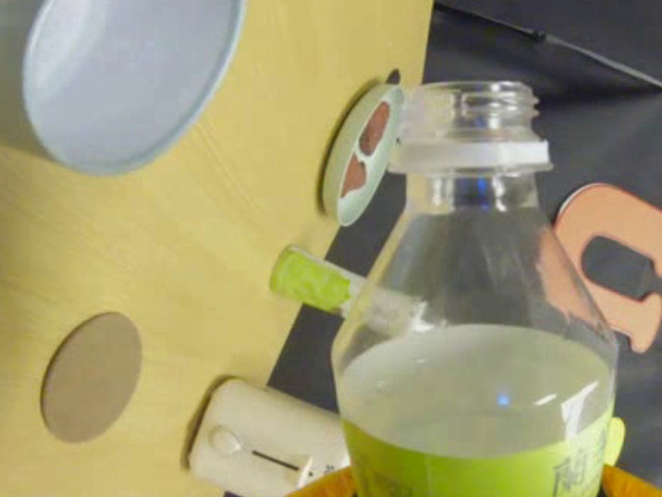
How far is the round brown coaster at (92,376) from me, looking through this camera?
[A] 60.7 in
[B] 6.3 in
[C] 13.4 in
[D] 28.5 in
[C] 13.4 in
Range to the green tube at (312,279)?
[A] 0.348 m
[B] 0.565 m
[B] 0.565 m
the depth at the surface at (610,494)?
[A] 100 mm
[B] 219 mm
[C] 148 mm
[A] 100 mm
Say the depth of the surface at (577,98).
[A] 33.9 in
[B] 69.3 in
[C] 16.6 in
[A] 33.9 in
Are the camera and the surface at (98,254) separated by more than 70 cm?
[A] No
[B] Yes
[A] No
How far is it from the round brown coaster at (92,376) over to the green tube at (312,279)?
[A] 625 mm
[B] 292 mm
[B] 292 mm
